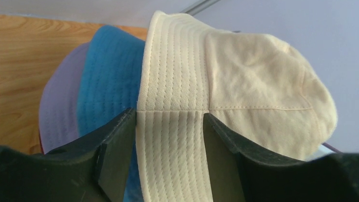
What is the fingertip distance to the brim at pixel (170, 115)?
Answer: 0.4 in
